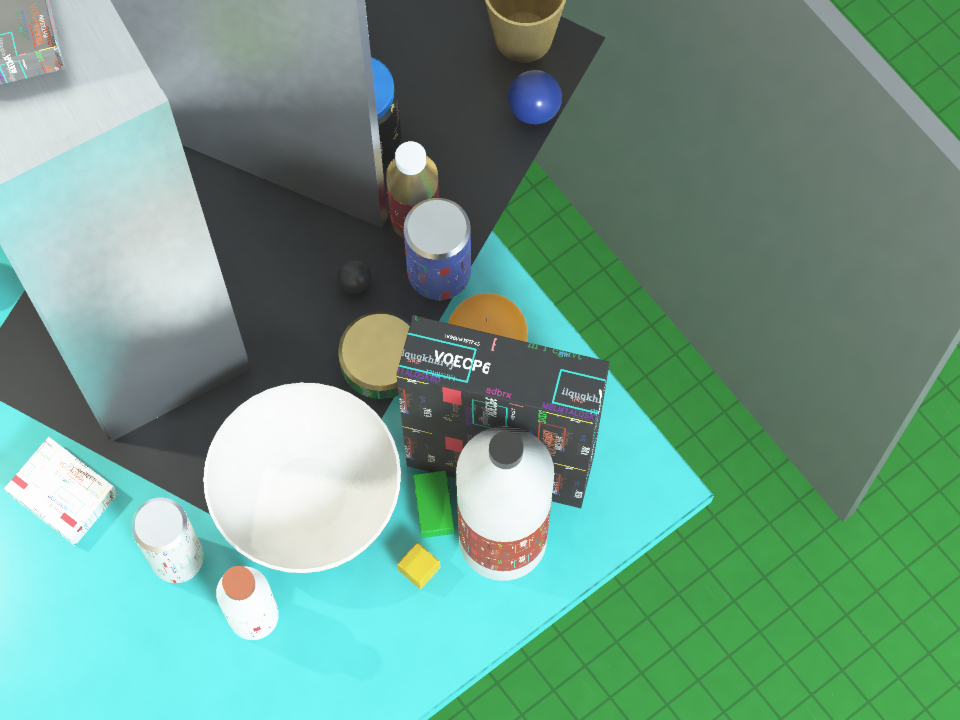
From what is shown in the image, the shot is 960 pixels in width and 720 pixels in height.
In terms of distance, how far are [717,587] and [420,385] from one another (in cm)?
119.3

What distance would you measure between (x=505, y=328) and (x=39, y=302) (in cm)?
52.1

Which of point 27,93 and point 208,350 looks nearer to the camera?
point 27,93

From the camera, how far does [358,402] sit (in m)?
2.167

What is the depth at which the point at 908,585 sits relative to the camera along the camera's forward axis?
3.049 m

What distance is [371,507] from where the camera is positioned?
2.184 m

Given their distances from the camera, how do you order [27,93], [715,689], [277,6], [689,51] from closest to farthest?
1. [27,93]
2. [277,6]
3. [689,51]
4. [715,689]

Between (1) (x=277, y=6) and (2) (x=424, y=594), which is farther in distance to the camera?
(2) (x=424, y=594)

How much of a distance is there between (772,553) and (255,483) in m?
1.077

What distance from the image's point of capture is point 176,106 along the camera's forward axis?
2235 millimetres

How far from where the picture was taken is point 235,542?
2136 mm

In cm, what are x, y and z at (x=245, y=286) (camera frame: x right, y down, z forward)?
(-24.3, -7.6, 228.2)

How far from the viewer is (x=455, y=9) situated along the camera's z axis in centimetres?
238.6

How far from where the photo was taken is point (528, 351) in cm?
195.1

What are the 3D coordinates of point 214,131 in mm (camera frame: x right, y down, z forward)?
(-271, -234, 2253)

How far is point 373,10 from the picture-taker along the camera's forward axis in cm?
238.5

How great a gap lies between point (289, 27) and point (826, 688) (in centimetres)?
144.5

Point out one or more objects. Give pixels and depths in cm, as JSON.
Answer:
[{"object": "box", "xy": [496, 392], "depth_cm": 193.8}, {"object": "block", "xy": [433, 504], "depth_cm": 218.2}]
